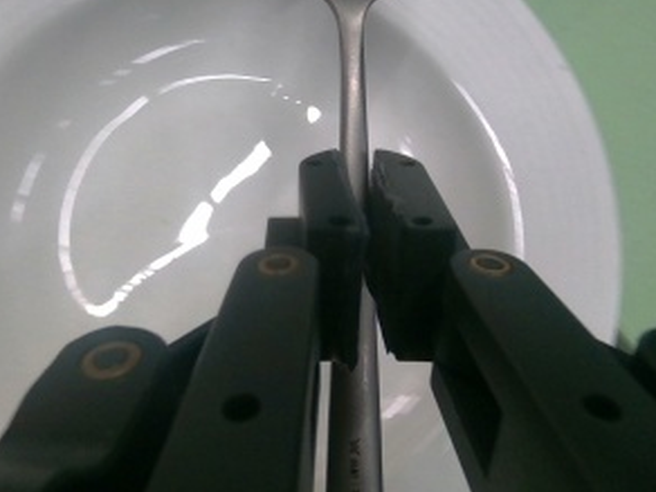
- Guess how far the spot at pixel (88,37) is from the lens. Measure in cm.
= 13.4
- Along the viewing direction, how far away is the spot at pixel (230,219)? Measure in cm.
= 14.9
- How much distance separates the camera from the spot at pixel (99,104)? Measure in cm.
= 14.1
